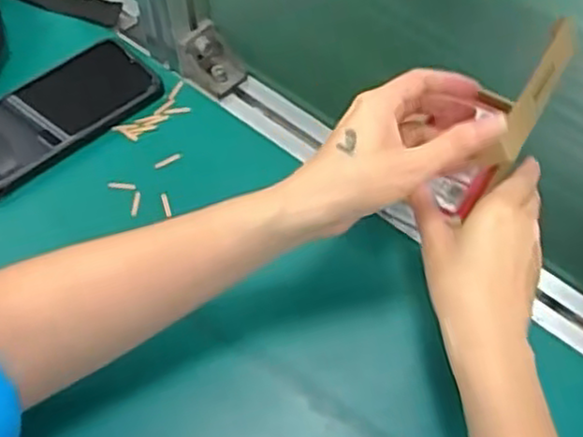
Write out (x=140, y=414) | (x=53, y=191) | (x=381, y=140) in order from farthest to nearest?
(x=53, y=191), (x=140, y=414), (x=381, y=140)

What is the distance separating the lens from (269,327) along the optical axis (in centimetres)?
47.1

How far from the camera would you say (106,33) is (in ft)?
2.018

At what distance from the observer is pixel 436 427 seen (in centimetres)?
44.0

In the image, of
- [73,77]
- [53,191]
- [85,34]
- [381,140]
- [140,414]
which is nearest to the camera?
[381,140]

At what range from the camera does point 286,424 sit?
44.6 cm

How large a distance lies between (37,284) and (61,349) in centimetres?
3.8

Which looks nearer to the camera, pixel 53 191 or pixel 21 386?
pixel 21 386

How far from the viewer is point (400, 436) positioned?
43.5cm

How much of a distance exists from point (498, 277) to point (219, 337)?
0.188 meters

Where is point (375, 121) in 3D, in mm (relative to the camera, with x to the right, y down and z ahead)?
(49, -56, 401)

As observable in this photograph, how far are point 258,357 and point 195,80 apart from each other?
0.247 m

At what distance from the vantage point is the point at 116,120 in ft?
1.857

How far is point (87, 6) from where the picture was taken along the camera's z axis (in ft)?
2.095

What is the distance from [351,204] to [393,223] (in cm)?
12.8

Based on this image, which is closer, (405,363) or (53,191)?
(405,363)

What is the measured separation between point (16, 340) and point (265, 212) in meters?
0.145

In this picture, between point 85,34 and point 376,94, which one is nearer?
point 376,94

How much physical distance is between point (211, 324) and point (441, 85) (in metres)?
0.215

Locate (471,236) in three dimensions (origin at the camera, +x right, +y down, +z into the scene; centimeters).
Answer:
(10.4, 1.0, 40.1)

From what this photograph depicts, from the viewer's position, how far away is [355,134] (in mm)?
396

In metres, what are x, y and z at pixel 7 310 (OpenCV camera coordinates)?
(-0.146, 0.047, 0.374)

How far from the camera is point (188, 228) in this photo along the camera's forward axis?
391mm
